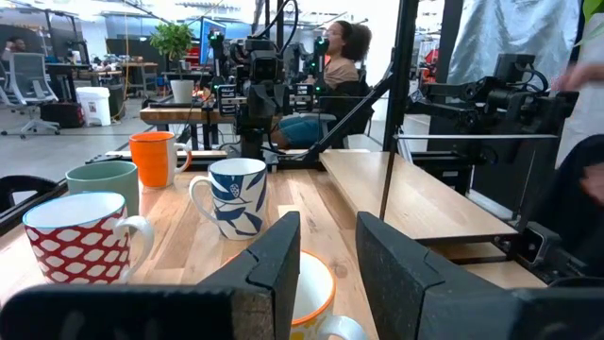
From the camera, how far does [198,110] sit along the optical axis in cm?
172.8

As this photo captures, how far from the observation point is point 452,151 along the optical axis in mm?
857

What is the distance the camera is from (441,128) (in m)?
1.177

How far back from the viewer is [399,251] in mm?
75

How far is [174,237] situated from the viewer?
449 millimetres

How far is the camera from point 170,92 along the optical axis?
2040 mm

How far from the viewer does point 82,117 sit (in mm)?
4903

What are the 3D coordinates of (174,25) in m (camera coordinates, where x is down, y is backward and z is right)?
(-0.838, -1.718, -0.737)

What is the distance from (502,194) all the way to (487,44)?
1.113 metres

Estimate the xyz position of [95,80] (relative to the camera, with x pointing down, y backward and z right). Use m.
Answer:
(-1.572, -5.161, -3.556)

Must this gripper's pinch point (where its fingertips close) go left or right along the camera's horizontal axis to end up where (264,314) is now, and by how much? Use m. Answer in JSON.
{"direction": "left", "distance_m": 0.016}

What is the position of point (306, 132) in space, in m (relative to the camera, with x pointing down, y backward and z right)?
(-0.267, -2.036, 0.014)

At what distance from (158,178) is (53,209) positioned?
33.0cm

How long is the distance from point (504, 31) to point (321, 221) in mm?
2360

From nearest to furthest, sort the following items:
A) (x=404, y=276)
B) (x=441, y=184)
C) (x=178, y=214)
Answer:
(x=404, y=276) → (x=178, y=214) → (x=441, y=184)

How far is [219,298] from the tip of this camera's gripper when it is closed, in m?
0.077

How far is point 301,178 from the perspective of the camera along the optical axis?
28.04 inches

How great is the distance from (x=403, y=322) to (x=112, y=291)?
2.34 inches

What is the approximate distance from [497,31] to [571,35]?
20.41 inches

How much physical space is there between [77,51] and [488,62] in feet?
18.998

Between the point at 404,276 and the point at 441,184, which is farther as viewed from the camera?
the point at 441,184

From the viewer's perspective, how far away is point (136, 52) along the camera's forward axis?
196.03 inches

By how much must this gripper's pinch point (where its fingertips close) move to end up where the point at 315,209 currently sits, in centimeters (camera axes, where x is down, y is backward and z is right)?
(4.7, -44.9, 1.1)

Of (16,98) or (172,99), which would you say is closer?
(172,99)

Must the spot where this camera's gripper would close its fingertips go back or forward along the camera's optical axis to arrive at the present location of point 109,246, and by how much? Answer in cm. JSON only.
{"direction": "forward", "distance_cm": 19.0}

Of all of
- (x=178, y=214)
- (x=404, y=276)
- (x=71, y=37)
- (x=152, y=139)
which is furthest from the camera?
(x=71, y=37)

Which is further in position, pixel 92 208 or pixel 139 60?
pixel 139 60
